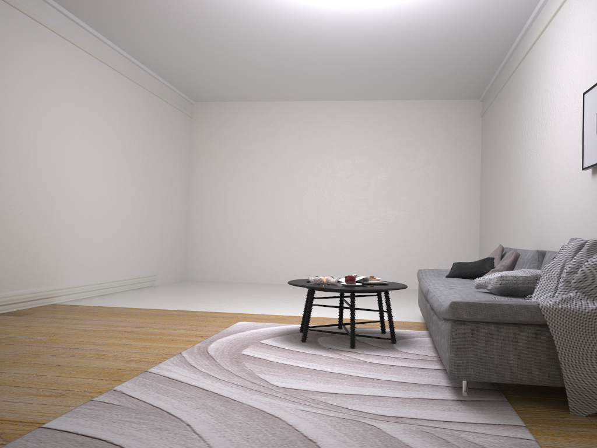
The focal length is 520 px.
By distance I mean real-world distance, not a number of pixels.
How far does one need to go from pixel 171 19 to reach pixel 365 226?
14.9ft

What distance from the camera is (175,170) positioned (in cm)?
867

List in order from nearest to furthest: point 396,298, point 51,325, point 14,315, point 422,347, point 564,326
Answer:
point 564,326 → point 422,347 → point 51,325 → point 14,315 → point 396,298

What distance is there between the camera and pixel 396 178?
347 inches

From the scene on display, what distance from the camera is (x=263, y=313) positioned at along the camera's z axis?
542 centimetres

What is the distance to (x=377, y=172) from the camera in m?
8.85

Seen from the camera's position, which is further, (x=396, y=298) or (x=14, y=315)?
(x=396, y=298)

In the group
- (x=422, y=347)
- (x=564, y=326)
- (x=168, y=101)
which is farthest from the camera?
(x=168, y=101)

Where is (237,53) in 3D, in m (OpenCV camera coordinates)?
(-1.08, -2.26, 6.81)

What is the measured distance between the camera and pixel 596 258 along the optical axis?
8.64 feet

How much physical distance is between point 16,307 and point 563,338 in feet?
16.0

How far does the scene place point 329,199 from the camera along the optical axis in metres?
8.95

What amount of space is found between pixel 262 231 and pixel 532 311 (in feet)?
22.7

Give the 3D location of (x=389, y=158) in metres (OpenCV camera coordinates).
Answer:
(1.21, -1.12, 8.82)

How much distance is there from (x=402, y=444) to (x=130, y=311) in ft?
12.9

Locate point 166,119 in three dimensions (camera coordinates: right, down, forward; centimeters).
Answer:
(-245, -168, 829)

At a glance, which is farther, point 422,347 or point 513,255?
point 513,255

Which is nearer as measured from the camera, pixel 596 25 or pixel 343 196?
pixel 596 25

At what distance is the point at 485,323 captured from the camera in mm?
2551

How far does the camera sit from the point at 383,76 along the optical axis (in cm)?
757

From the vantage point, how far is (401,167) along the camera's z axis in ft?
28.9

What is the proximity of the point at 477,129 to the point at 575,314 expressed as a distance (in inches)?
263

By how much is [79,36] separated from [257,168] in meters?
3.78
